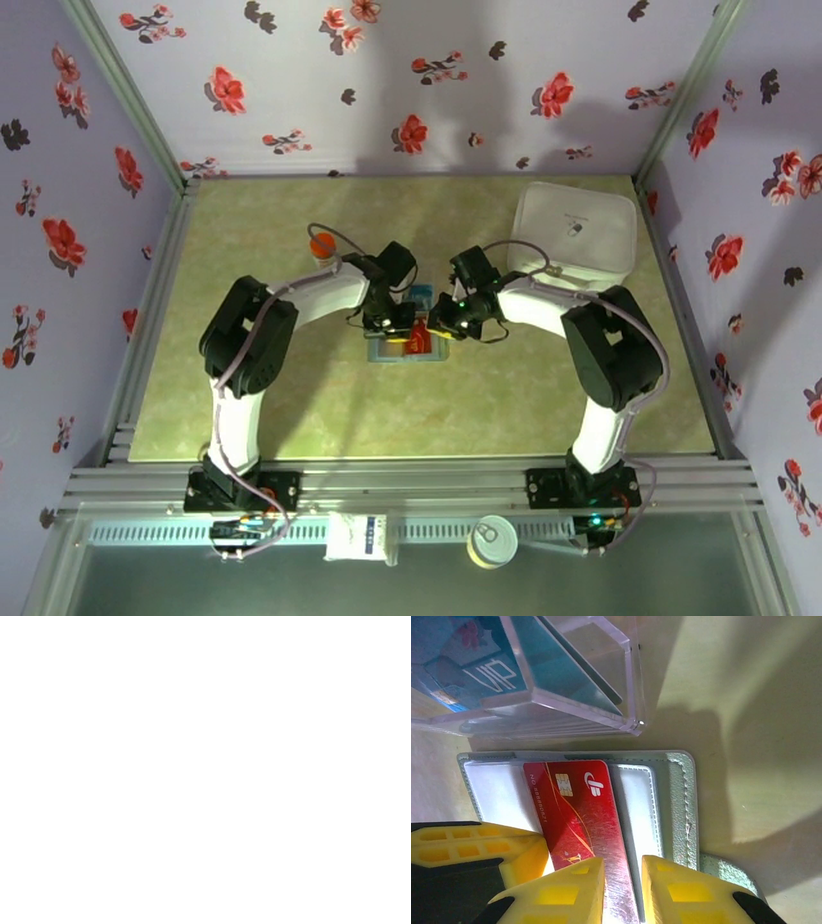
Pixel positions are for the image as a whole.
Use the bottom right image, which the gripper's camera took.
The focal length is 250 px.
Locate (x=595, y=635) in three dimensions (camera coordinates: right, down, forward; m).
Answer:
(-0.008, -0.049, 0.091)

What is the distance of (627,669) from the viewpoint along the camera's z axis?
88 mm

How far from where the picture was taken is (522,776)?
0.13 meters

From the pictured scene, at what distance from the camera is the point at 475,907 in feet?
0.32

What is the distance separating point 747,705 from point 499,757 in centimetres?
13.4

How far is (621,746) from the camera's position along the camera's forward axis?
0.331ft

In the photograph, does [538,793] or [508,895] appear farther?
[538,793]

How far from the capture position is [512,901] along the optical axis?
0.06m

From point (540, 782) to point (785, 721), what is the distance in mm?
103

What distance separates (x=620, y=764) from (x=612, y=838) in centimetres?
3.4

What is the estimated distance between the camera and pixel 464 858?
0.10 metres

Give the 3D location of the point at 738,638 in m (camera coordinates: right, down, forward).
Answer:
(0.033, -0.036, 0.068)

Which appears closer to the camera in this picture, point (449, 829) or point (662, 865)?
point (662, 865)

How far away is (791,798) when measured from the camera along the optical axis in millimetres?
73

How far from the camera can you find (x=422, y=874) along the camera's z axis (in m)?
0.09

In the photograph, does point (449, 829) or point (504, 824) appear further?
point (504, 824)

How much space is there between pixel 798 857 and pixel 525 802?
12.6cm
